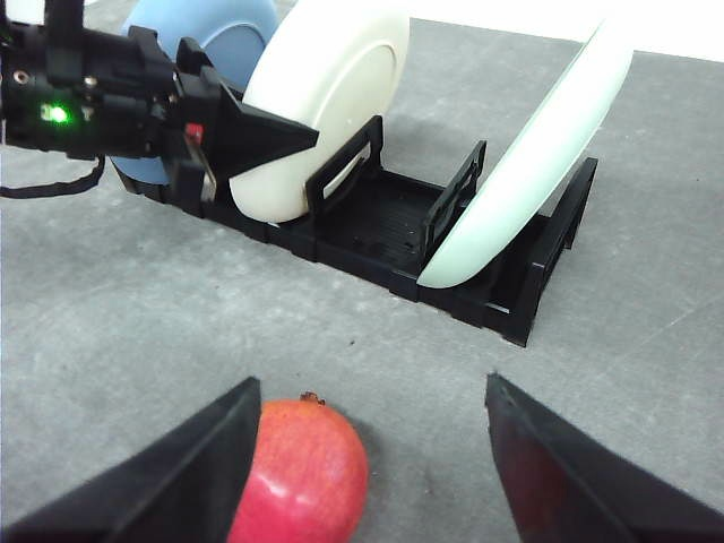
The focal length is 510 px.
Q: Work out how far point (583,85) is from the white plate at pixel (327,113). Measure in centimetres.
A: Just about 15.3 cm.
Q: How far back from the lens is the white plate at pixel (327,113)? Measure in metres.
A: Looks like 0.322 m.
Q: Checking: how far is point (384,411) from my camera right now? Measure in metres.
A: The depth is 0.323 m.
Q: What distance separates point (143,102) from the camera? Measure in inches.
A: Roughly 10.8 in from the viewpoint.
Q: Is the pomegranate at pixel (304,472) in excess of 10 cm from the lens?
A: Yes.
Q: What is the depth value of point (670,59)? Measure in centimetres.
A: Point (670,59) sits about 60.1 cm away.
